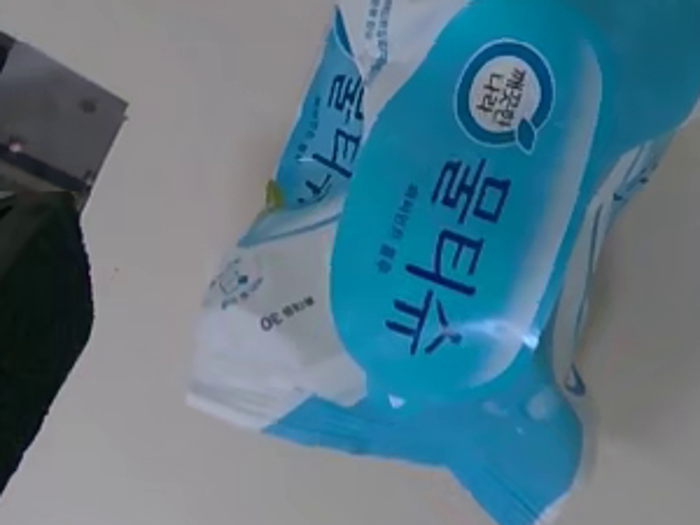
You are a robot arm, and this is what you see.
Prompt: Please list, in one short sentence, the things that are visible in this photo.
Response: A blue and white plastic wet tissue pack lies on a pale surface, with dark and grey gripper parts at the left edge.

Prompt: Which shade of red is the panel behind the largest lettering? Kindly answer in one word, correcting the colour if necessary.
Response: Blue

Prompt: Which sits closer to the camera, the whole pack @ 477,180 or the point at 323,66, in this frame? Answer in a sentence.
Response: Of the whole pack @ 477,180 and the point at 323,66, nearest the camera position is the whole pack @ 477,180.

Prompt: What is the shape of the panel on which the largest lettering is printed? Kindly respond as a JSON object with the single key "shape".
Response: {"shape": "rounded oval"}

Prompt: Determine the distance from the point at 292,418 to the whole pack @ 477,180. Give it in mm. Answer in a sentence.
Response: In the real scene, the point at 292,418 and the whole pack @ 477,180 are separated by 71 mm, point to point.

